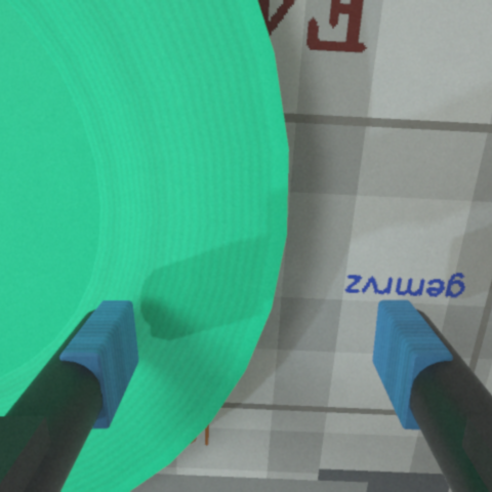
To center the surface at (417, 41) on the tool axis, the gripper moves 41 millimetres right and 73 millimetres up.
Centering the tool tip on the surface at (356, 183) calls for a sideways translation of 28 millimetres right.
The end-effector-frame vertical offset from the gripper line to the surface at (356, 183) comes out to 36 millimetres up.
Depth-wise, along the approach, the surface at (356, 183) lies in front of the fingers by 18 millimetres.
